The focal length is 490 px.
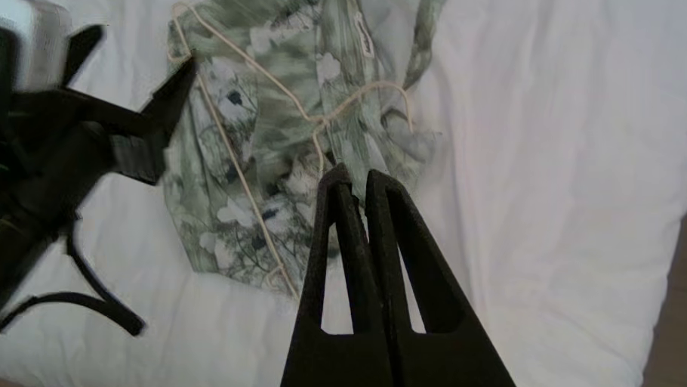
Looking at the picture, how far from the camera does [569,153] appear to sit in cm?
55.5

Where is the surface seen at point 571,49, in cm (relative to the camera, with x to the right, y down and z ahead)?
(25.6, -16.2, 55.6)

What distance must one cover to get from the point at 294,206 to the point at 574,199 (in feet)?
1.056

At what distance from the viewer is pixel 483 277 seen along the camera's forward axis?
56.5 cm

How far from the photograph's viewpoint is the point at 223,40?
0.575 metres

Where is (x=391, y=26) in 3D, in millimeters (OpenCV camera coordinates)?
(54, -191, 561)

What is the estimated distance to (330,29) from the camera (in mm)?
549

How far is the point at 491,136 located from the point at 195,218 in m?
0.373

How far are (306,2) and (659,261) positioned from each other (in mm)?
503

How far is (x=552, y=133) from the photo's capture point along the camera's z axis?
1.828 ft

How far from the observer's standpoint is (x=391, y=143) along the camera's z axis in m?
0.557

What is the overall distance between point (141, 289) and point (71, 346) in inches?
5.57

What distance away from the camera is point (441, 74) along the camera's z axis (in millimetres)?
582

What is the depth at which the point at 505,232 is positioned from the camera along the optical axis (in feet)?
1.848

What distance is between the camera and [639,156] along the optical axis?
1.791 feet

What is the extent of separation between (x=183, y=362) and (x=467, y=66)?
1.710 feet

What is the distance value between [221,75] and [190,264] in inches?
9.71

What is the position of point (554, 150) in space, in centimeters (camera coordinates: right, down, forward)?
(23.9, -4.8, 55.7)
